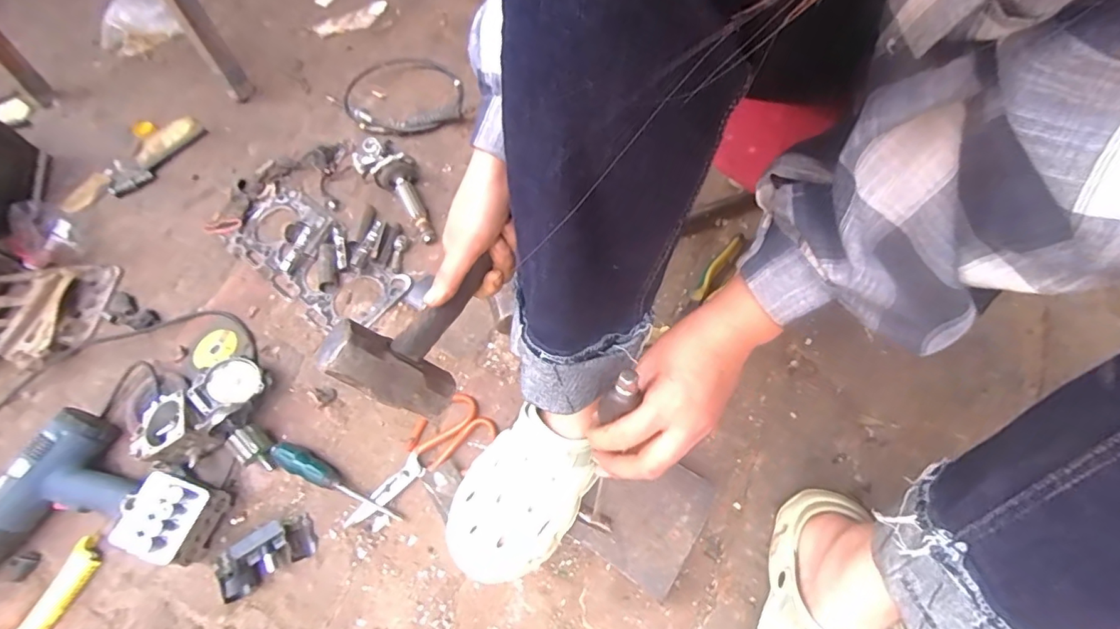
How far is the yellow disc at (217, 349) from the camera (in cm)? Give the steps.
Opposite edges: (191, 359), (237, 336)
Real span parallel to the image plane: about 7.3 cm
Apparent span = sqrt((237 - 191)^2 + (359 - 336)^2) = 51 px
Focal length: about 500 px
Distance from the camera = focal length * real span / apparent span = 500 * 7.3 / 51 = 71.6 cm
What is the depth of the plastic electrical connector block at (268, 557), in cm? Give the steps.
Opposite edges: (218, 583), (313, 524)
Real span parallel to the image plane: about 12.6 cm
Apparent span = sqrt((313 - 218)^2 + (583 - 524)^2) = 112 px
Distance from the camera = focal length * real span / apparent span = 500 * 12.6 / 112 = 56.2 cm
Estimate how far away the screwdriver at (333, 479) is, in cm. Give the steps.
Opposite edges: (269, 454), (402, 517)
Real span parallel to the image plane: about 17.4 cm
Apparent span = sqrt((402 - 269)^2 + (517 - 454)^2) = 147 px
Distance from the camera = focal length * real span / apparent span = 500 * 17.4 / 147 = 59.2 cm
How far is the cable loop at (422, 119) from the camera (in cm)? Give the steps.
Opposite edges: (342, 96), (464, 96)
Real span parallel to the image plane: about 23.0 cm
Apparent span = 464 - 342 = 122 px
Distance from the camera = focal length * real span / apparent span = 500 * 23.0 / 122 = 94.3 cm
